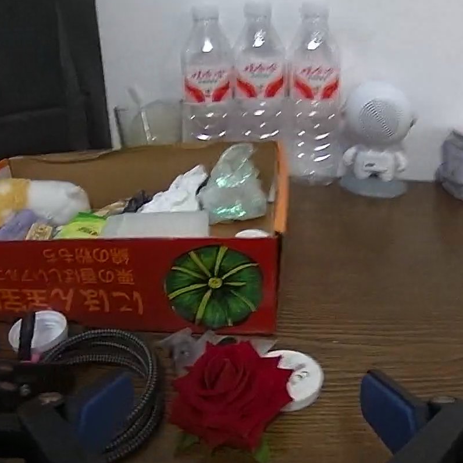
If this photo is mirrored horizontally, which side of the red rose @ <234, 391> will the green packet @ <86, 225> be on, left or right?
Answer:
right
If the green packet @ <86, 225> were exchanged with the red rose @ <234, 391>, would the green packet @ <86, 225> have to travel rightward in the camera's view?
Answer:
yes
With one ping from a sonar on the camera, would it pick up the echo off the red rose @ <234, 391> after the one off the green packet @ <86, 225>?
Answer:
no
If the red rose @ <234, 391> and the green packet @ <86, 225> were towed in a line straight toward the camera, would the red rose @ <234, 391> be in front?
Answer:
yes
